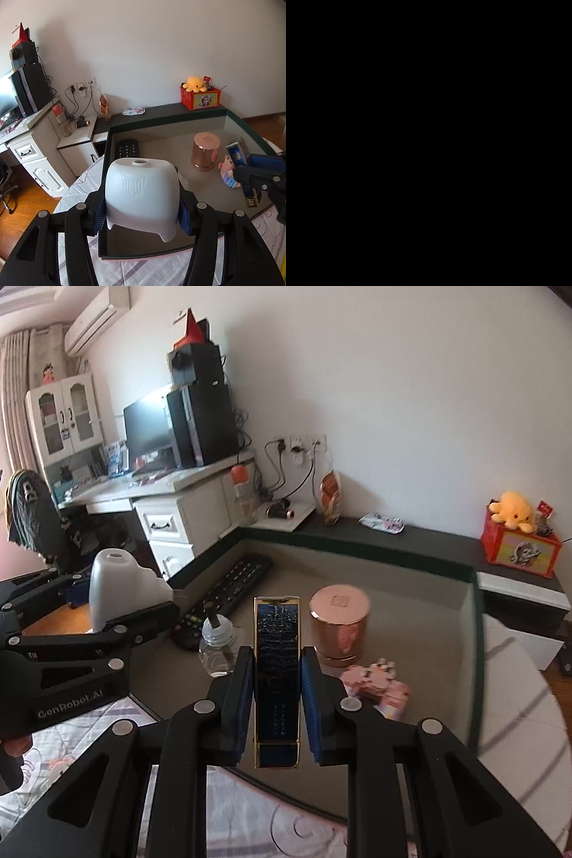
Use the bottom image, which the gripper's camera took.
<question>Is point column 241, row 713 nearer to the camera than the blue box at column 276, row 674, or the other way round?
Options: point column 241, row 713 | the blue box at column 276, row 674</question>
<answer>point column 241, row 713</answer>
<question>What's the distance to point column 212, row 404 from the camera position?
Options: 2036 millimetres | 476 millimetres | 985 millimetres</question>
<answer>985 millimetres</answer>
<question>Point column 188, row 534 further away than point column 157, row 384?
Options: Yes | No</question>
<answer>No</answer>
